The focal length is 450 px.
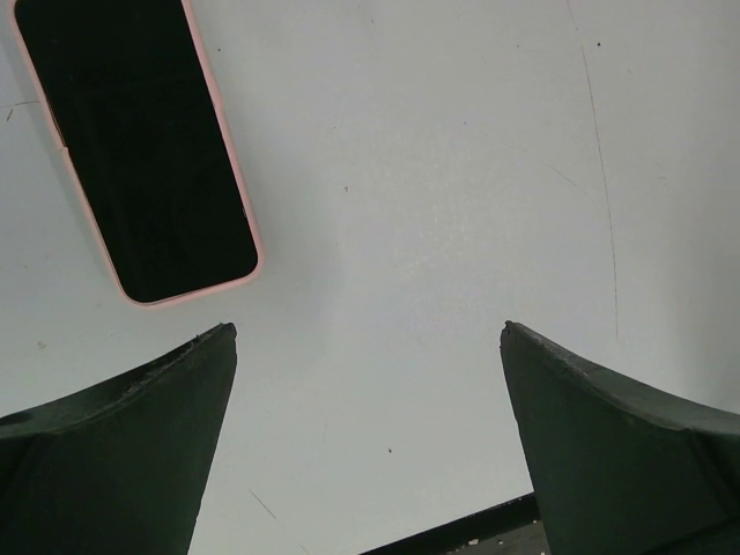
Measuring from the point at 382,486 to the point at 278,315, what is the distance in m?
0.135

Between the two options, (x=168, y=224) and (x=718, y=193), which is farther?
(x=718, y=193)

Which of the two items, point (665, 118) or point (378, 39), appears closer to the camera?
point (378, 39)

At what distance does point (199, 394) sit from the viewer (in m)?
0.114

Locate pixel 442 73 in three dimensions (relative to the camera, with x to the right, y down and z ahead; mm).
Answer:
(38, -109, 242)

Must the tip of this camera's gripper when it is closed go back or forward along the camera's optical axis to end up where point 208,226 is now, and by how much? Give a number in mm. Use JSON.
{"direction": "forward", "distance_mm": 77}

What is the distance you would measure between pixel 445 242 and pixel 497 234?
33 millimetres

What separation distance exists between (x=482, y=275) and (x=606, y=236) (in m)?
0.086

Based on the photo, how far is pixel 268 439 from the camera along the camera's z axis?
267mm

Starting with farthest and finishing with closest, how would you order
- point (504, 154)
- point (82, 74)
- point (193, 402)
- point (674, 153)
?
1. point (674, 153)
2. point (504, 154)
3. point (82, 74)
4. point (193, 402)

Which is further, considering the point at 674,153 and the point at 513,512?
the point at 513,512

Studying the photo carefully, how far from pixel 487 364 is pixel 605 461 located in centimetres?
20.7

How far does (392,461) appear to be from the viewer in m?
0.286

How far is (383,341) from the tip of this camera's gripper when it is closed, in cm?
12.1

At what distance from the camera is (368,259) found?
25.6cm

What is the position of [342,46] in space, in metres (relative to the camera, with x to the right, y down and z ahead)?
(-0.016, -0.117, 0.230)

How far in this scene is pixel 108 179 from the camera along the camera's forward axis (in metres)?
0.213

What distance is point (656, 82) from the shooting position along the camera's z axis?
26.6 cm

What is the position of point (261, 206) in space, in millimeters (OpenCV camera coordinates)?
(-60, -36, 239)

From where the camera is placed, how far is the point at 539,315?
0.284 metres

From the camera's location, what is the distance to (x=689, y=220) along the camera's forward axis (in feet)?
0.954

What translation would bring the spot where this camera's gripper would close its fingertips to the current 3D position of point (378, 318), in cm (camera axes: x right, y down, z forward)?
(0.5, 0.8, 11.5)

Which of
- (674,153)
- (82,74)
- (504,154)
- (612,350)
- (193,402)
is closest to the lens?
(193,402)

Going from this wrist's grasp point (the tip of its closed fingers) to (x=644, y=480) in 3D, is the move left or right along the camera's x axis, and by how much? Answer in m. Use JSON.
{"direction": "right", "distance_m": 0.045}

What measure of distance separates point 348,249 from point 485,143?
0.322ft

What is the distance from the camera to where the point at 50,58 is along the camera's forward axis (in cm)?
20.0
